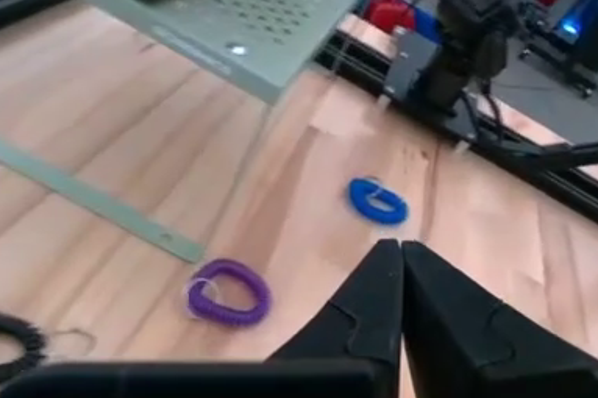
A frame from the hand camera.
depth reading for the purple coil ... 31 cm.
true width of the purple coil ... 5 cm.
